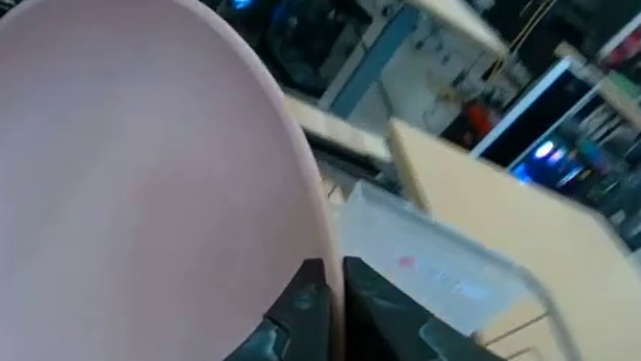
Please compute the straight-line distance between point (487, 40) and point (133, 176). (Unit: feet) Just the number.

7.0

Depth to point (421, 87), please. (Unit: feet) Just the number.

13.0

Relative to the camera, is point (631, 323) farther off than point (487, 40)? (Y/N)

N

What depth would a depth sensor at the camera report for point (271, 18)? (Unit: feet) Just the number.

8.7

